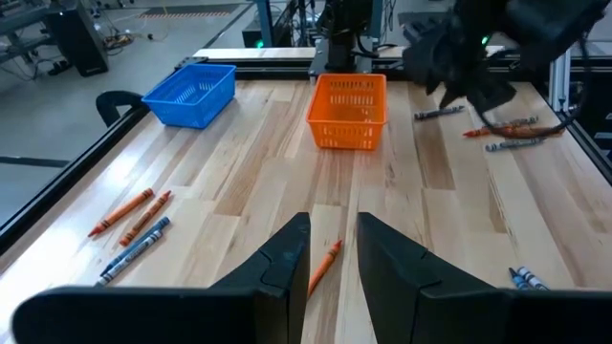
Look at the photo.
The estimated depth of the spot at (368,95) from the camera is 53.8 centimetres.
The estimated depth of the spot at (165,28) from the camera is 382.0 centimetres.
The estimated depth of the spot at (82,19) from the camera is 279.0 centimetres.
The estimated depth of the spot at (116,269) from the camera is 33.6 centimetres.
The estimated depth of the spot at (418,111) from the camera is 53.7 centimetres.
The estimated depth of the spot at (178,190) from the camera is 43.3 centimetres.
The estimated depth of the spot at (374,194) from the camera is 40.0 centimetres.
